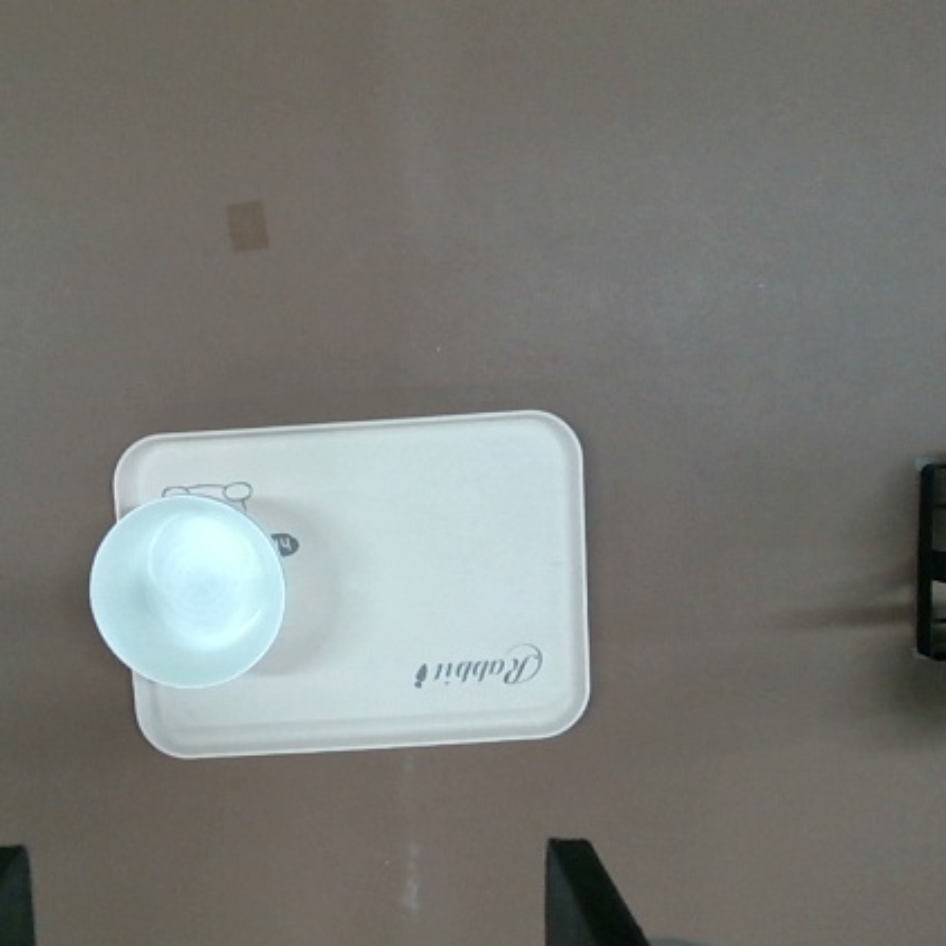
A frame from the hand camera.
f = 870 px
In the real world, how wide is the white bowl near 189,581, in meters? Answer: 0.118 m.
